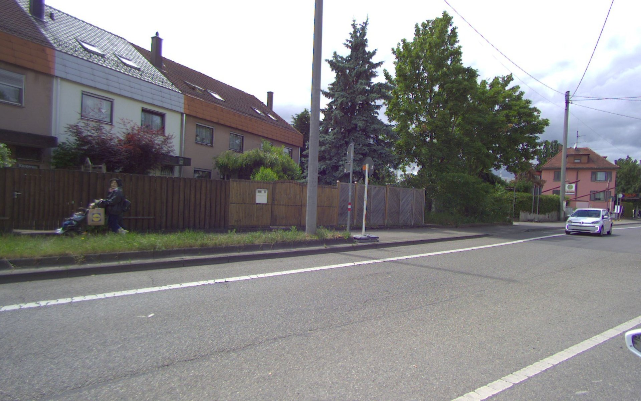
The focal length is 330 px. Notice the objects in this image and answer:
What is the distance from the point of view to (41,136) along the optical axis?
12.5 meters

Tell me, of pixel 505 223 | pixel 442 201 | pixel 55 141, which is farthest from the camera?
pixel 505 223

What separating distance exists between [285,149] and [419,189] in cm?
1463

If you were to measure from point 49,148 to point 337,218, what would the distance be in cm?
1245

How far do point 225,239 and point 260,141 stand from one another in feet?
60.1

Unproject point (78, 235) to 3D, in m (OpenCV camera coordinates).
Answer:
(-5.93, 0.76, 7.98)

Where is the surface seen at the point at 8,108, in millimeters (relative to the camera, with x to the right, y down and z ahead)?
(-12071, -3498, 12635)

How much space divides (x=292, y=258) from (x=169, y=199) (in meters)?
5.00

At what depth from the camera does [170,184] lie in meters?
10.6

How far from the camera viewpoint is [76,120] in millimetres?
14653

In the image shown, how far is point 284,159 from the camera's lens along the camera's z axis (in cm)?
2349

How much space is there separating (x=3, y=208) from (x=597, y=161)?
66085 mm

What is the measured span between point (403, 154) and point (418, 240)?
9801mm

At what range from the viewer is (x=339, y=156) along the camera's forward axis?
1649 centimetres

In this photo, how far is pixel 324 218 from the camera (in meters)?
13.8

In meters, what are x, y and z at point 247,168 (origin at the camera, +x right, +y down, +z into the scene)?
(-4.53, -1.98, 19.81)

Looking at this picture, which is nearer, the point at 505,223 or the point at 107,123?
the point at 107,123

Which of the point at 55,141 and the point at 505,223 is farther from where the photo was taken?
the point at 505,223

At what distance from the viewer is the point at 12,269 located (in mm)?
5810

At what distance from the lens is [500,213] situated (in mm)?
23876

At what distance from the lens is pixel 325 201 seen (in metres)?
13.8

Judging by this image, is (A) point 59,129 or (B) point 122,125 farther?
(B) point 122,125

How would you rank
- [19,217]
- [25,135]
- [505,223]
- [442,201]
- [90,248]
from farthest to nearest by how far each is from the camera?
[505,223], [442,201], [25,135], [19,217], [90,248]
